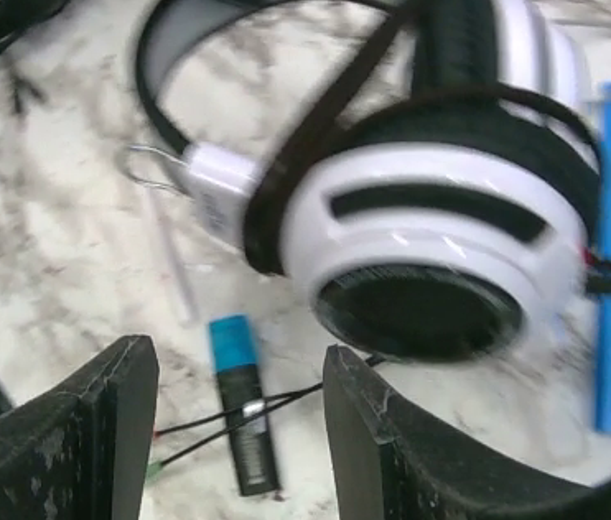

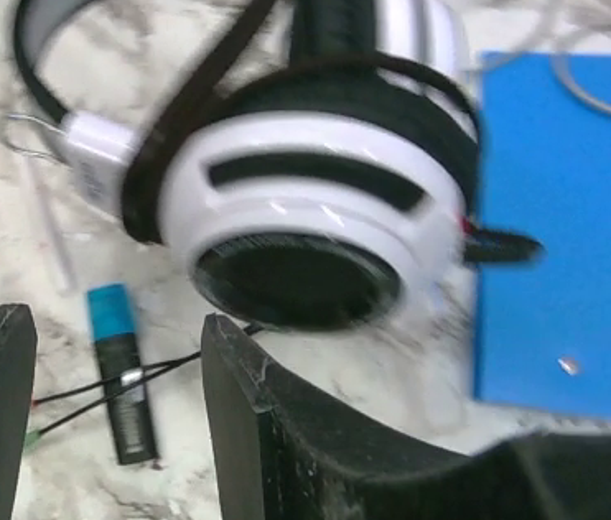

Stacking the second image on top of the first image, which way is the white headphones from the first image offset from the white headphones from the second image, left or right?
right
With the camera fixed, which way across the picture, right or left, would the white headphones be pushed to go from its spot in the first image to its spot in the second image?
left
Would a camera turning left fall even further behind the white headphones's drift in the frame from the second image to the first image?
yes
